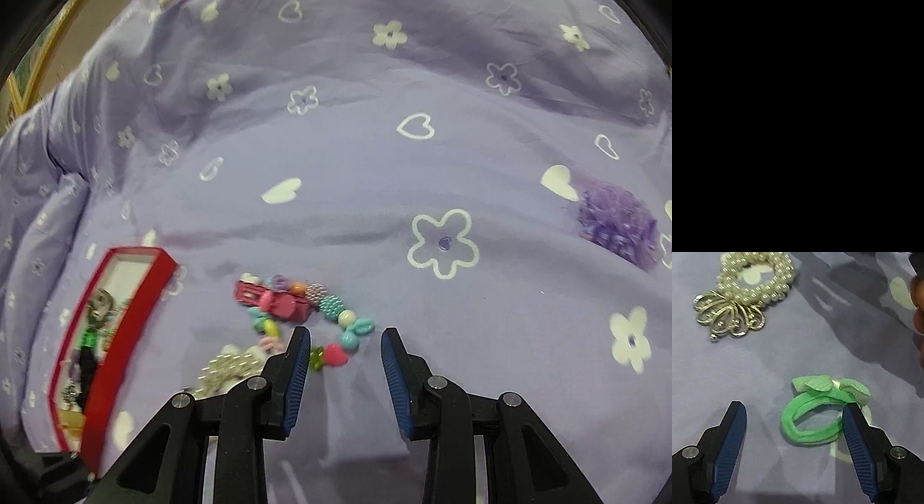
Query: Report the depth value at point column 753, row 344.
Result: 5.7 inches.
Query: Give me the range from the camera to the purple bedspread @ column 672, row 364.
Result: 5.1 inches.
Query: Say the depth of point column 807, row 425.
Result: 5.2 inches.
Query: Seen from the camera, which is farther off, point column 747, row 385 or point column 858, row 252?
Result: Point column 858, row 252.
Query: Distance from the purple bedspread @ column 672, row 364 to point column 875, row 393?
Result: 5.1 inches.
